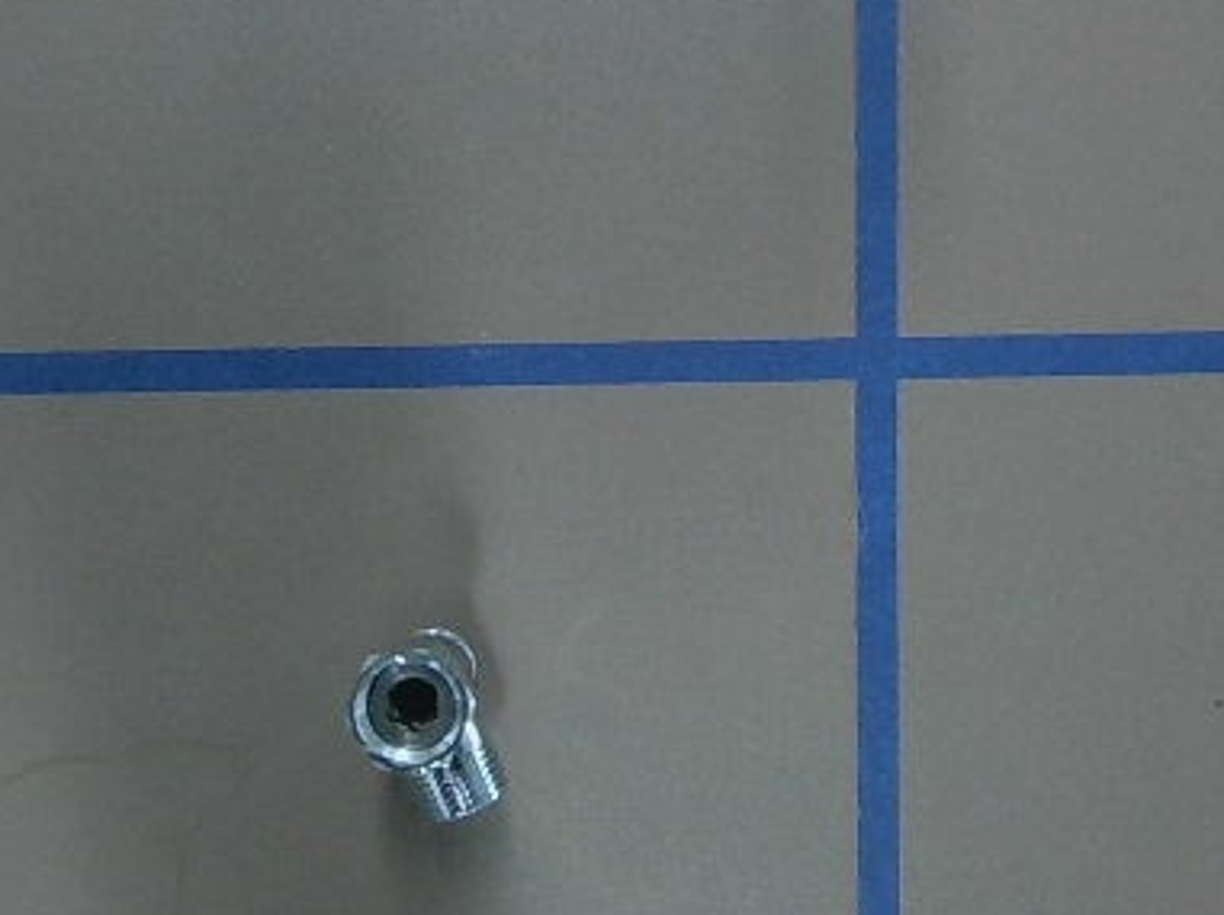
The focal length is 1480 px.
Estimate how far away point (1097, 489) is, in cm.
35.6
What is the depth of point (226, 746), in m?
0.360
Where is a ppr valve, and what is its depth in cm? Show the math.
Position in the image: (416, 695)
Opposite edges: (361, 742), (474, 717)
Size in pixels = sqrt((474 - 361)**2 + (742 - 717)**2) = 116 px
Real size ~ 2.3 cm
Distance from the camera = focal length * real size / size in pixels = 1480 * 2.3 / 116 = 29.3 cm
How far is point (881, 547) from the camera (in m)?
0.357
